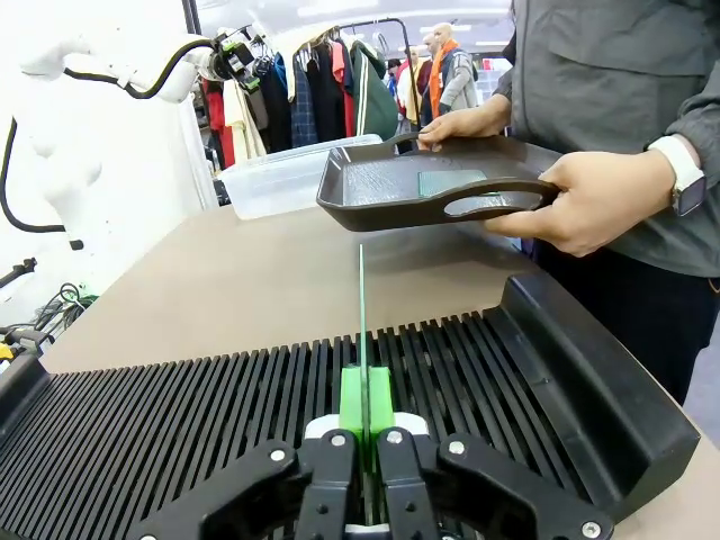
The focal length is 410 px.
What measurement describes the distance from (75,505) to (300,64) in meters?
1.97

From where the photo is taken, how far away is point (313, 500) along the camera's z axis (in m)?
0.09

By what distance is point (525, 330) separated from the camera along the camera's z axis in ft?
0.80

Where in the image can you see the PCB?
[362, 323]

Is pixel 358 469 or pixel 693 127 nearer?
pixel 358 469

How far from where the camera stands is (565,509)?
0.247 ft

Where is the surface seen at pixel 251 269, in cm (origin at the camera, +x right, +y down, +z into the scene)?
(-14.0, -1.4, 50.8)

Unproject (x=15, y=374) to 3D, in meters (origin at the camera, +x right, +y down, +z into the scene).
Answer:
(-0.313, 0.085, 0.265)

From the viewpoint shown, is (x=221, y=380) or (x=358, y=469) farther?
(x=221, y=380)

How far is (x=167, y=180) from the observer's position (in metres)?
1.81

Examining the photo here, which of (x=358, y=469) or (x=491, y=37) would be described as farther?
(x=491, y=37)

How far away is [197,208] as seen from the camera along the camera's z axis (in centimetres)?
203.1

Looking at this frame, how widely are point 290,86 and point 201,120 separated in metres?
0.79

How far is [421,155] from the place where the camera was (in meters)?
0.61

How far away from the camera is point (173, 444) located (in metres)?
0.21

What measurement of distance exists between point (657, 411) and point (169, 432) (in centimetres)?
26.4

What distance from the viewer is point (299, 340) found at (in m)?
0.32

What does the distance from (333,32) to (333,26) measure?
45 mm

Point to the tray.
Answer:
[383,203]
